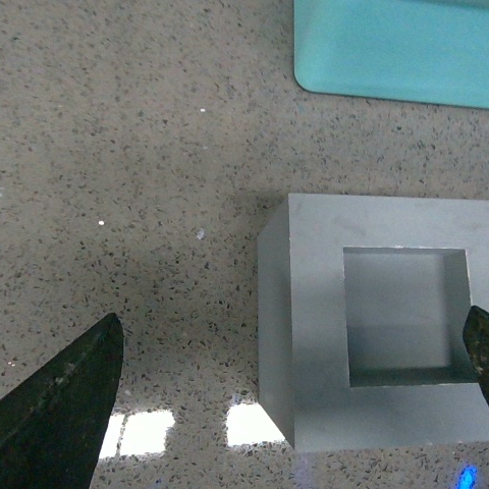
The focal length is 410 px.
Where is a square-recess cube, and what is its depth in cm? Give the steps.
Location: (370, 280)
Opposite edges: (389, 198), (389, 445)
Size in pixels = 445 − 198 = 247 px
True size ≈ 8.8 cm
Depth = focal length × true size ÷ size in pixels = 410 × 8.8 ÷ 247 = 14.6 cm
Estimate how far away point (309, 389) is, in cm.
13.7
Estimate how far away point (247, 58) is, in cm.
24.6
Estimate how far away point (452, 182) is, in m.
0.249
